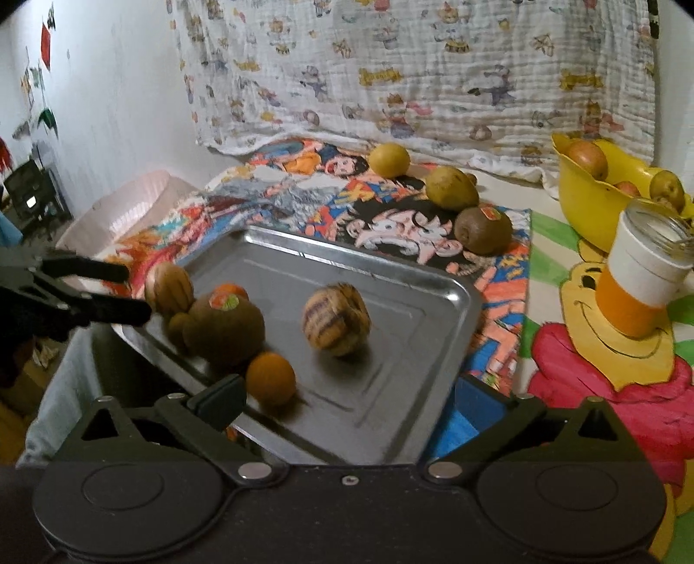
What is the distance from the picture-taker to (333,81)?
1.535ft

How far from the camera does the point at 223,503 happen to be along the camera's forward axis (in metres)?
0.045

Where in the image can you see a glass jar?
(646, 269)

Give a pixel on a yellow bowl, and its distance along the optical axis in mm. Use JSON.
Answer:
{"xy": [590, 208], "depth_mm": 274}

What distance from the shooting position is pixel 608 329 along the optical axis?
230mm

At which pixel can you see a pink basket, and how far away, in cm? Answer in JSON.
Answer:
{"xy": [129, 203], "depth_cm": 105.3}

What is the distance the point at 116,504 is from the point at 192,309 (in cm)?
20.9

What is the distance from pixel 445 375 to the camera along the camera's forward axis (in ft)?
0.678

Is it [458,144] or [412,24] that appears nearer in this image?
[412,24]

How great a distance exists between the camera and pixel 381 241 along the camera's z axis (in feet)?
1.173

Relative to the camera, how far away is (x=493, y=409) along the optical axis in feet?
0.310

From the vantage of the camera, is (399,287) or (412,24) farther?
(412,24)

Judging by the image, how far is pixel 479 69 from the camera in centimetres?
35.4

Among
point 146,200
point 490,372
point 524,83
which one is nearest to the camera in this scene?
point 490,372

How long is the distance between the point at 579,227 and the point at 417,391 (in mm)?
287

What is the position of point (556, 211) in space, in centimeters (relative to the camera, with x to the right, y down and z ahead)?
(29.0, -12.3, 37.9)

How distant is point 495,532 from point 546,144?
0.518m

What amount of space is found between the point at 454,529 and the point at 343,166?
55.2cm

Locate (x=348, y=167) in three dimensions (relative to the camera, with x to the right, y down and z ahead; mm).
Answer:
(-3, -223, 520)

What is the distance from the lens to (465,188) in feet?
1.179

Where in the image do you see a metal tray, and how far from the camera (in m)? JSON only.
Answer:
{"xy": [390, 277], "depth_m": 0.304}
